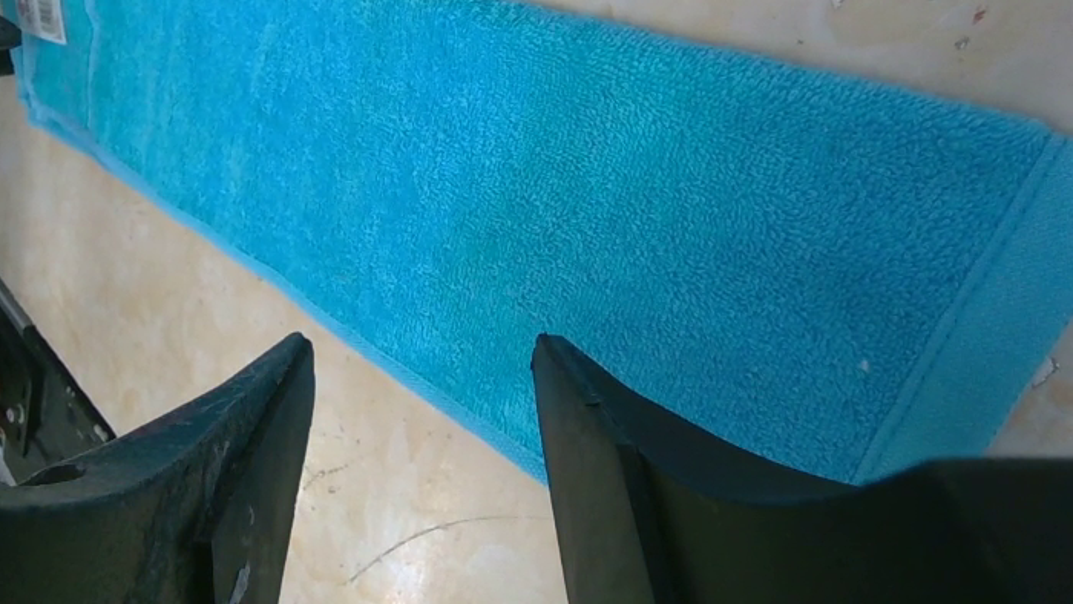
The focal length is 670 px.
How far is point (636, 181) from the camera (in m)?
0.166
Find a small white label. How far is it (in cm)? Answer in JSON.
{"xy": [40, 14], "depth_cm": 38.3}
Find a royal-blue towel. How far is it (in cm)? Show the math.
Location: (491, 167)
Endpoints: (470, 427), (564, 14)
Span in the image = √((564 − 470)² + (427 − 14)²) = 424 px
Actual span ≈ 12.3 cm
Depth = focal length × actual span ÷ span in the image = 670 × 12.3 ÷ 424 = 19.4 cm
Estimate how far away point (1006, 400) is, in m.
0.123
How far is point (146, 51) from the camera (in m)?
0.321
